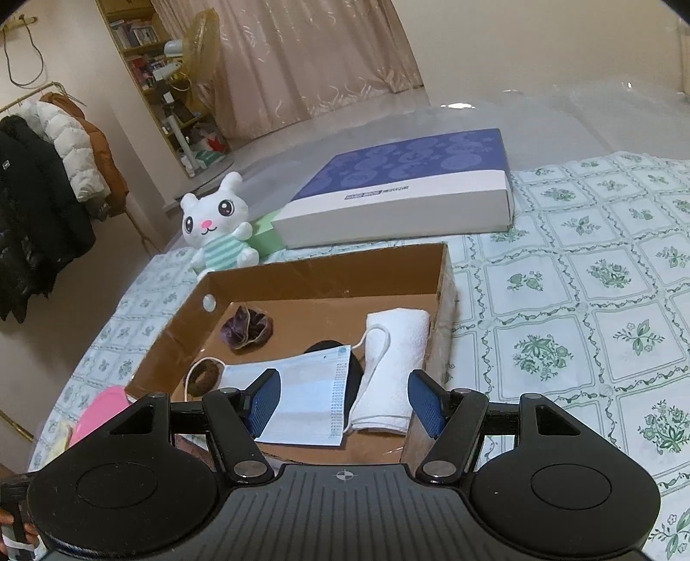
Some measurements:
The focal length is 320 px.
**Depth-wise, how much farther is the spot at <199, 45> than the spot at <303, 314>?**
The spot at <199, 45> is 702 mm farther back.

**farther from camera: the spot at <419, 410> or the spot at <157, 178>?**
The spot at <157, 178>, I'd say.

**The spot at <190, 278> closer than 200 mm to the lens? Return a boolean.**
false

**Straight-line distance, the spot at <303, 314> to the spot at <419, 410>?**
The distance is about 279 mm.

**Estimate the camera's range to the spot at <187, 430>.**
Maybe 90 mm.

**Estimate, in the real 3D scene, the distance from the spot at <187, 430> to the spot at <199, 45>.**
Roughly 1746 mm in a straight line.

